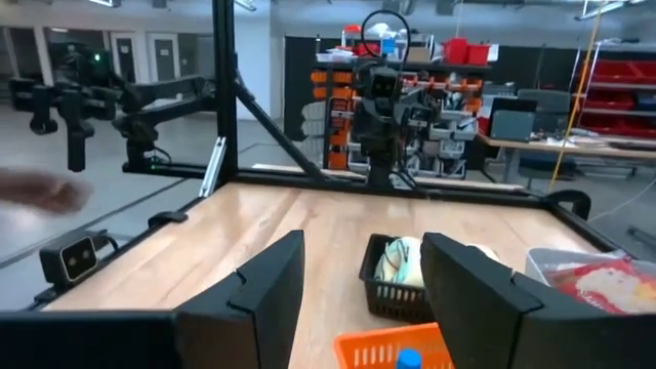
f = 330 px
* **offset from gripper axis to the orange basket at pixel (367, 350) (centimetres):** 1.7 right, then 14.9 down
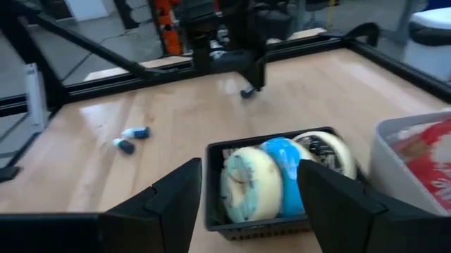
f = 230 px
* **offset from gripper axis to the black basket at pixel (268, 228) (centimetres):** 2.6 right, then 9.8 down
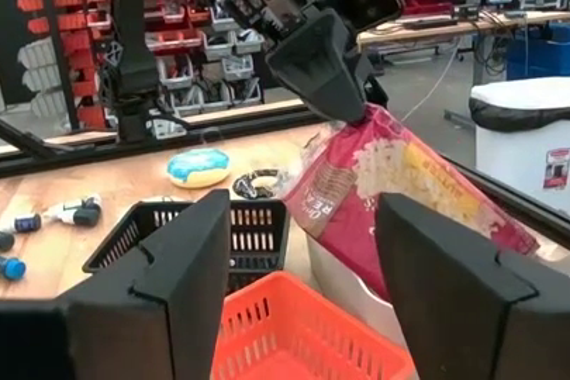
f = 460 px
* **offset from gripper axis to the blue cap at pixel (16, 268) (centimetres):** 23.4 left, then 20.9 down
